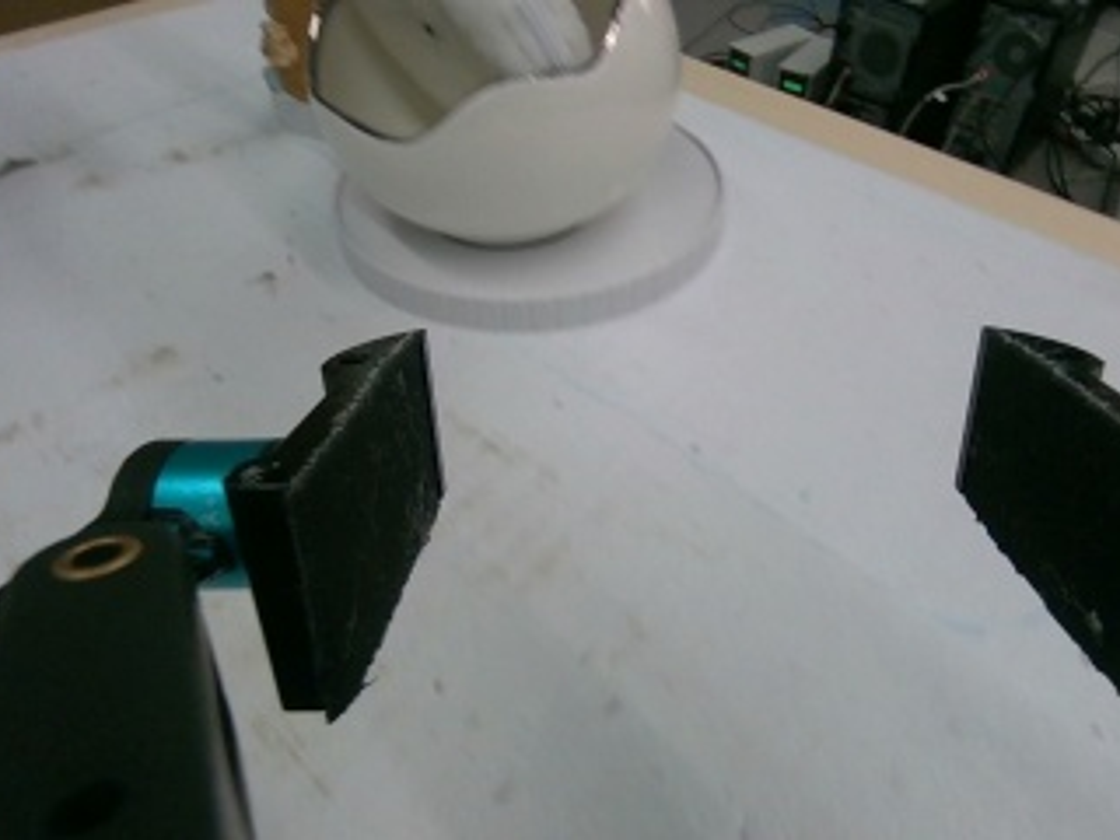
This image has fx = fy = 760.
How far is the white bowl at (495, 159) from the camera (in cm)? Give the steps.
Real span ~ 12.2 cm
Opposite edges: (320, 122), (670, 122)
Apparent span = 670 - 320 = 350 px
Depth = focal length * real span / apparent span = 760 * 12.2 / 350 = 26.5 cm
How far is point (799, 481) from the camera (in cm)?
23.9
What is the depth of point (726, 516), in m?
0.230
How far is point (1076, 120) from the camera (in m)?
1.720
